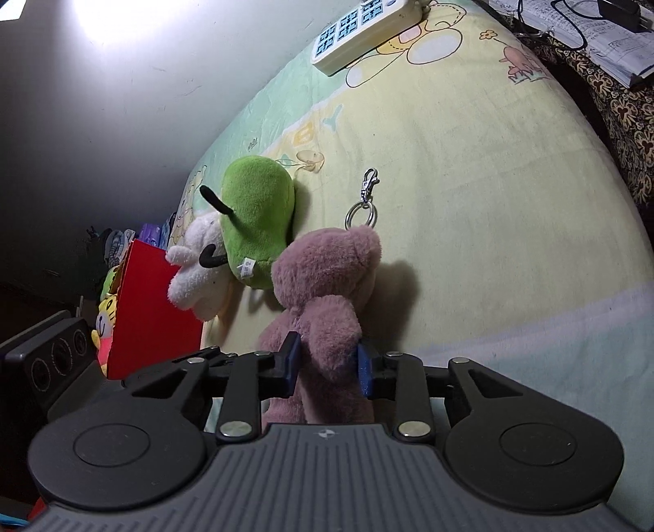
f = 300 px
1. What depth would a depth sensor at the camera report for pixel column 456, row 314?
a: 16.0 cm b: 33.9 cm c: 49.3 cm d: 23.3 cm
a: 16.0 cm
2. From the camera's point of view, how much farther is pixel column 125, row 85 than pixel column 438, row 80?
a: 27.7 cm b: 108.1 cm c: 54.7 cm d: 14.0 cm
a: 27.7 cm
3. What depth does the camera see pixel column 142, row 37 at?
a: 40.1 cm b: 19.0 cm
a: 40.1 cm
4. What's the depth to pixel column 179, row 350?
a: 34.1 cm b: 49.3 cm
a: 34.1 cm
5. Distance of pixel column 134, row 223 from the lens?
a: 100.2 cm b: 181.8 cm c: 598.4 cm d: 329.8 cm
a: 100.2 cm
